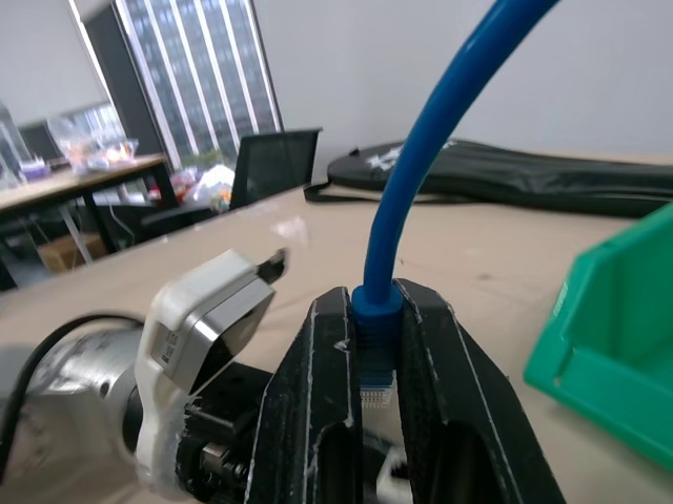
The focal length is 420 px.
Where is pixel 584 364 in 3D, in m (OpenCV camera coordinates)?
(0.096, 0.043, 0.156)

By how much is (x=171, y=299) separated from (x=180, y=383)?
0.034 metres

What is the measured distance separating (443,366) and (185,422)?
131 mm

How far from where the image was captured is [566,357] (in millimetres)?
161

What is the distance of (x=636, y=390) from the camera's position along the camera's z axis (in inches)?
5.50

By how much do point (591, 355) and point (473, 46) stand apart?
0.141 metres

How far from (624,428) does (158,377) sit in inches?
6.46

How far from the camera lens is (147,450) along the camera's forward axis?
15.6 cm

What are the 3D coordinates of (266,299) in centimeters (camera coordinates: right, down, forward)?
(-2.5, 1.9, 16.4)

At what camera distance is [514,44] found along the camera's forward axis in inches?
2.35

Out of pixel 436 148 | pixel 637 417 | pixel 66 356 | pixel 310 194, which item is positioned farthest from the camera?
pixel 310 194

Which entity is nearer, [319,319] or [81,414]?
[319,319]

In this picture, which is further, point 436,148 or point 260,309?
point 260,309

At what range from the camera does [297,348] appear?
0.236 feet

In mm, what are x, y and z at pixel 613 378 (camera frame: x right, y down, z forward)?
(101, 45, 146)

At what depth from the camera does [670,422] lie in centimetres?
13.1

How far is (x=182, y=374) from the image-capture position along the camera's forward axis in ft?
0.489

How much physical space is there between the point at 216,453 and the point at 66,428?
0.089m

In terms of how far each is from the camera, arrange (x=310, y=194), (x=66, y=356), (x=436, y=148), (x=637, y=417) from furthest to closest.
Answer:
(x=310, y=194)
(x=66, y=356)
(x=637, y=417)
(x=436, y=148)

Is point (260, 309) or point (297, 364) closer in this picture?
point (297, 364)

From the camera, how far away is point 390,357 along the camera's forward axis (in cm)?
8.8

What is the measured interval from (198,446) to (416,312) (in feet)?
0.398

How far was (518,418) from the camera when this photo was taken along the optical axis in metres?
0.061
